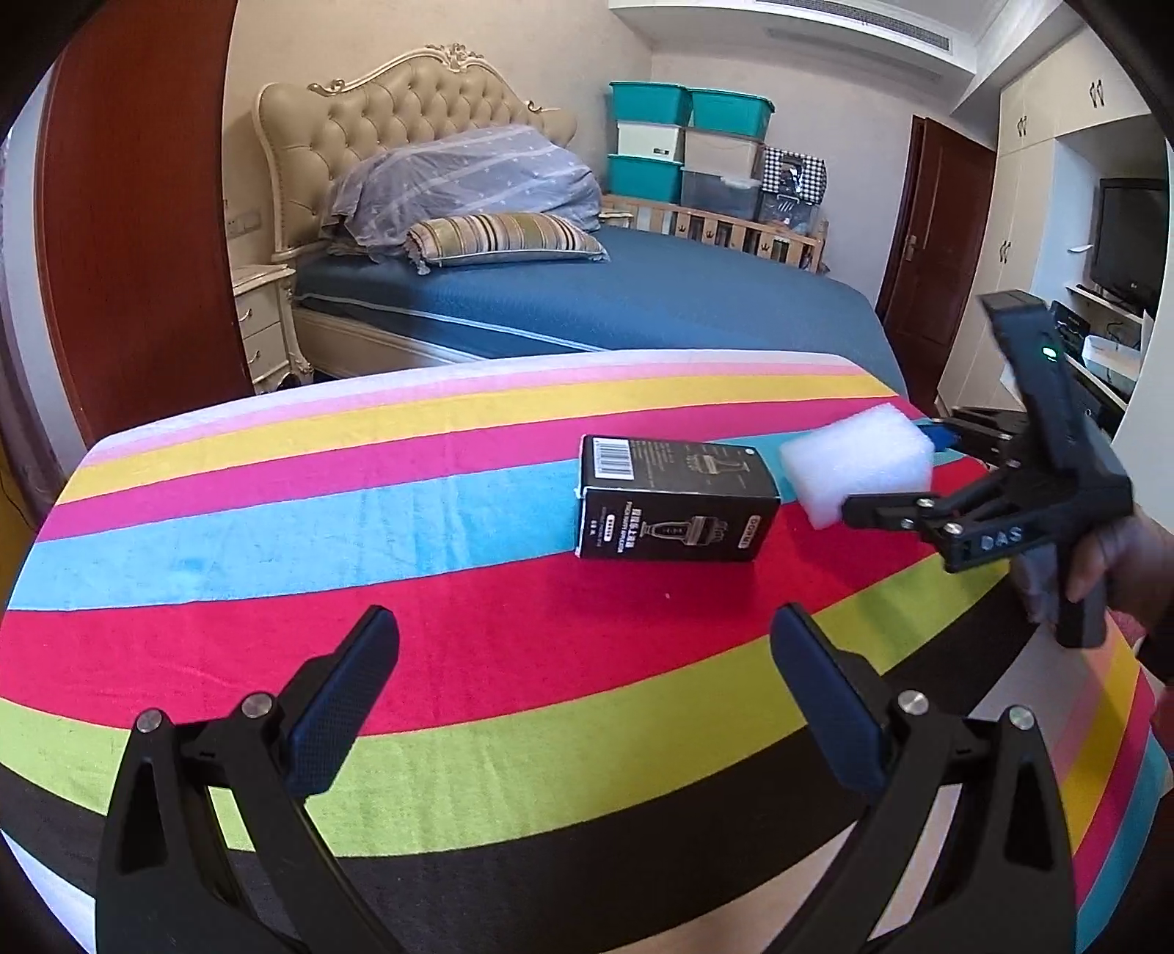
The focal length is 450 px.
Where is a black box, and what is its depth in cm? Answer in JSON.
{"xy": [650, 498], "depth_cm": 17.9}
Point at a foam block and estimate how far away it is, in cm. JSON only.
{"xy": [874, 452], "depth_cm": 20.9}
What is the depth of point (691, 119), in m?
2.441
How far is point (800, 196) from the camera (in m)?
2.377
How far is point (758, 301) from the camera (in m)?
1.116
